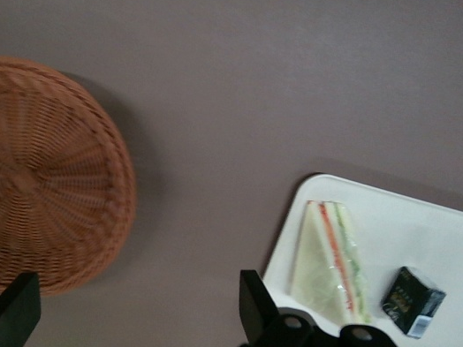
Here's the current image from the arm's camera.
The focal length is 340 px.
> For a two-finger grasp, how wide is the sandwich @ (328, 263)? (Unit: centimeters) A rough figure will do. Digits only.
9
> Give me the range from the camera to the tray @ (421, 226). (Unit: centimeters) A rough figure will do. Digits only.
45
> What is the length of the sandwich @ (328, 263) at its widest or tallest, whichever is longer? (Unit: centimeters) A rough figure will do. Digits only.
17
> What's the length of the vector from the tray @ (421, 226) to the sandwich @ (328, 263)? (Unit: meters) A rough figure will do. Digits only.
0.13
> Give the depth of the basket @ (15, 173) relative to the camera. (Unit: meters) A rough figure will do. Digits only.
0.44
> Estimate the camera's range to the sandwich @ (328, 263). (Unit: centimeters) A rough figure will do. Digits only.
46
